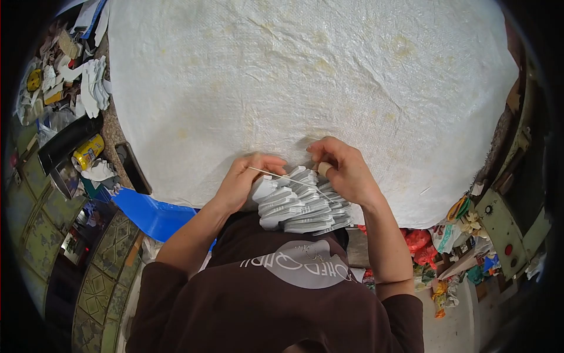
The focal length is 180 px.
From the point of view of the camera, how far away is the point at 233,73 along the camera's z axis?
0.749ft

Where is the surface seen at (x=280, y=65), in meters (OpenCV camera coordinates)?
(-0.001, -0.159, 0.219)

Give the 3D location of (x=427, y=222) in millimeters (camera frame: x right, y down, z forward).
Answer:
(439, 133, 401)

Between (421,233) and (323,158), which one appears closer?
(323,158)

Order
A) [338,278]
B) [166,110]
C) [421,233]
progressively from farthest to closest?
[421,233]
[166,110]
[338,278]

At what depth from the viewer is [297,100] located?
25.1 centimetres

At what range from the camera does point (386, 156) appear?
11.52 inches

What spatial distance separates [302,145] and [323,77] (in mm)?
118

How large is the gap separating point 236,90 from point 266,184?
0.15m

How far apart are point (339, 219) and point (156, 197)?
46.9cm

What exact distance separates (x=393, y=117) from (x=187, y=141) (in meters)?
0.37

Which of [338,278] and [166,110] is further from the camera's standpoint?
[166,110]

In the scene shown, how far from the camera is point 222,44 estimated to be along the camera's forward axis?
0.646ft

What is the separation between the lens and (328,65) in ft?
0.69

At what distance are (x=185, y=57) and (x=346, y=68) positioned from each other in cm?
24.6

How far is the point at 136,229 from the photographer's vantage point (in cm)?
189.5

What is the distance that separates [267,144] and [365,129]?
0.17 metres

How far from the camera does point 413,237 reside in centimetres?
93.5

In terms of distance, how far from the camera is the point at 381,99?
231 millimetres

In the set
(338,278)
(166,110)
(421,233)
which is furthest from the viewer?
(421,233)

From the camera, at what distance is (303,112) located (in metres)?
0.26

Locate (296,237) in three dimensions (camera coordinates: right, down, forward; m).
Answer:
(0.023, 0.096, 0.279)
